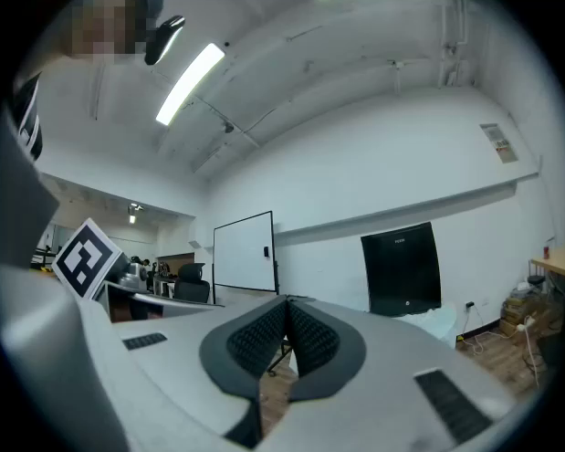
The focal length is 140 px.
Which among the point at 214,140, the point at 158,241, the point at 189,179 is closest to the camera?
the point at 214,140

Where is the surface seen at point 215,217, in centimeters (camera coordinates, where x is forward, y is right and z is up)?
(259.1, -132.5, 16.4)

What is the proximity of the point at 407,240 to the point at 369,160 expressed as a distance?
1034 millimetres

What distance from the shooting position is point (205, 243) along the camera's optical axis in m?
2.657

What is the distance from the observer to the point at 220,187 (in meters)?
2.722

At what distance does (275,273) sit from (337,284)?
667 mm

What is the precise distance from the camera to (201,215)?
2.846 metres

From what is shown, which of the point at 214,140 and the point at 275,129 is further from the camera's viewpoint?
the point at 214,140

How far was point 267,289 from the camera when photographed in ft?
4.659

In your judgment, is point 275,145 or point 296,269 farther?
point 275,145

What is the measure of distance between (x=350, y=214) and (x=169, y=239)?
16.911ft

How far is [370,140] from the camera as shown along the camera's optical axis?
1.233 metres

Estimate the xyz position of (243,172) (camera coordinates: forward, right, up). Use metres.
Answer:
(2.354, -0.711, 0.973)

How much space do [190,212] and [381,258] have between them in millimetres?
3274

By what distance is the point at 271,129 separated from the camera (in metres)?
1.940

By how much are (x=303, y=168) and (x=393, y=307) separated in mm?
1636

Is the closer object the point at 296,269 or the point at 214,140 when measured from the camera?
the point at 296,269

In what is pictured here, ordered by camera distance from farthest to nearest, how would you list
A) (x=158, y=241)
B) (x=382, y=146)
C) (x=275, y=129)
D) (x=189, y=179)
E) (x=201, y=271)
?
1. (x=158, y=241)
2. (x=189, y=179)
3. (x=275, y=129)
4. (x=382, y=146)
5. (x=201, y=271)

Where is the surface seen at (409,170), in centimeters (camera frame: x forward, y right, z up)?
(97.9, 121.0, 53.7)

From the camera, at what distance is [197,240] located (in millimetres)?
2636

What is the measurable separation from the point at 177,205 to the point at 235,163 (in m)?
1.480

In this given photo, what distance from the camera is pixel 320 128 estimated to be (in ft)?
5.318

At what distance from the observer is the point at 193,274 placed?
990 mm
